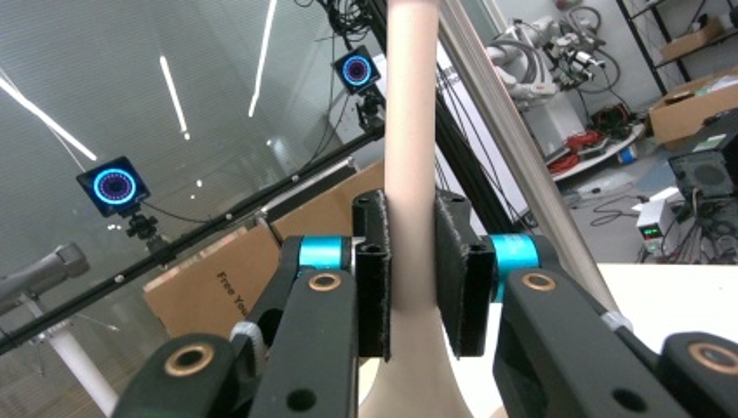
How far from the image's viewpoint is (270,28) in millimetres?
2973

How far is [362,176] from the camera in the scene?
2185 mm

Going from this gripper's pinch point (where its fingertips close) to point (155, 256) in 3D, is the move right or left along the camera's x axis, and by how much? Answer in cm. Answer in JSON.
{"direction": "left", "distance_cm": 64.0}

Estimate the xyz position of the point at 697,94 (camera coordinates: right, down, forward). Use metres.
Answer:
(1.840, -0.637, 2.110)

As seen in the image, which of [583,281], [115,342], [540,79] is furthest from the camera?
[540,79]

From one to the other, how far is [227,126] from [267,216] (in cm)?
107.2

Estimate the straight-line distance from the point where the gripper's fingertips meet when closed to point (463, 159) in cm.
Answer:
141.5

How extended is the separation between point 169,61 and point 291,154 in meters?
1.07

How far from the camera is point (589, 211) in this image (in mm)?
2232

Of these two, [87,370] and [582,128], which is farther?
[582,128]

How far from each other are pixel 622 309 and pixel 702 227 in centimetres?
138.9

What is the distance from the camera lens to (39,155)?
7.937 feet

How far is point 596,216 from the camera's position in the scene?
2126mm

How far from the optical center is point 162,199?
2.64 m

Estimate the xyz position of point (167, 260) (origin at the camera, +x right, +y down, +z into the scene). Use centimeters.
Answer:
(-60.5, 15.7, 113.0)

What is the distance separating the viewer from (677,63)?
8.572 feet

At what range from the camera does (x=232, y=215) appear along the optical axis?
3.956 feet

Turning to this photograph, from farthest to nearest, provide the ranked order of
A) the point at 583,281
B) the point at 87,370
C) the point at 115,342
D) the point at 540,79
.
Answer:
1. the point at 540,79
2. the point at 115,342
3. the point at 87,370
4. the point at 583,281

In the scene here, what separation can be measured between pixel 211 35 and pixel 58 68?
1.00 m

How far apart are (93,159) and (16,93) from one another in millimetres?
578

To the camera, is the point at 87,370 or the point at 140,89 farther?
the point at 140,89

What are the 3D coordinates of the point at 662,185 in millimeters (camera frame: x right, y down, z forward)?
(1574, -122, 2018)

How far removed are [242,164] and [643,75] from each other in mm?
3060

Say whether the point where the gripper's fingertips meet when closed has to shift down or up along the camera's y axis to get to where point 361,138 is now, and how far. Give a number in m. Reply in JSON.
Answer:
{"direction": "up", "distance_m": 0.265}

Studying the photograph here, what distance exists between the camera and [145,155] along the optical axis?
8.609 feet

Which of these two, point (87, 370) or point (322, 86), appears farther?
point (322, 86)

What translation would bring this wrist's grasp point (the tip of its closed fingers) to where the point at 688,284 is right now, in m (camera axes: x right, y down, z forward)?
(0.325, 0.074, 0.281)
